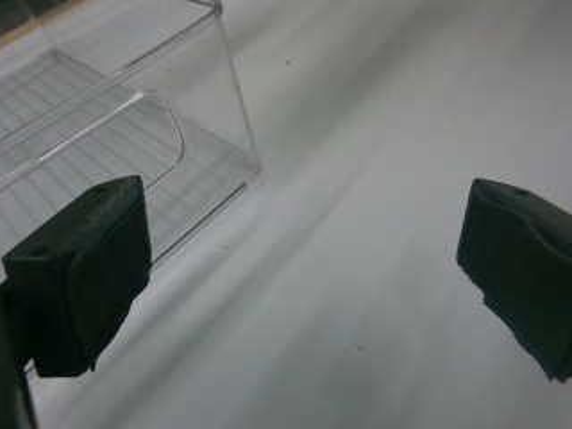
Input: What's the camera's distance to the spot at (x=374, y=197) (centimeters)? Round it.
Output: 17 cm
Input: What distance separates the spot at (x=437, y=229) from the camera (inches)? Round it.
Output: 6 in
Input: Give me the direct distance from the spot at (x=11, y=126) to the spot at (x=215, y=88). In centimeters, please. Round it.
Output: 14 cm
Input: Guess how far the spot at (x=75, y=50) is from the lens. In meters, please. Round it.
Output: 0.31 m
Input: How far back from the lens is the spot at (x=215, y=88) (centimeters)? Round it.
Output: 24 cm
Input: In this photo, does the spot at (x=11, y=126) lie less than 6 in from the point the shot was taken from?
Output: No
